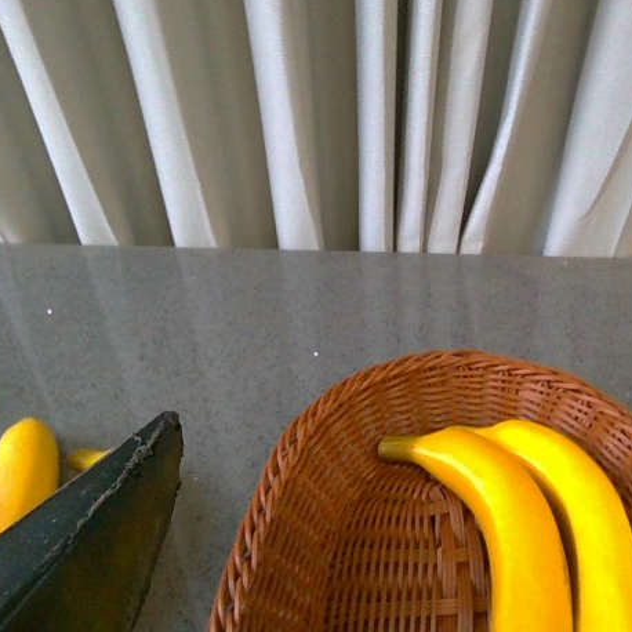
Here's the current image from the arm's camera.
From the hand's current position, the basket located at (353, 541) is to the left.
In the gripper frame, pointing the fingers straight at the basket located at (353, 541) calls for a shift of 1.5 cm to the left and 21.6 cm down.
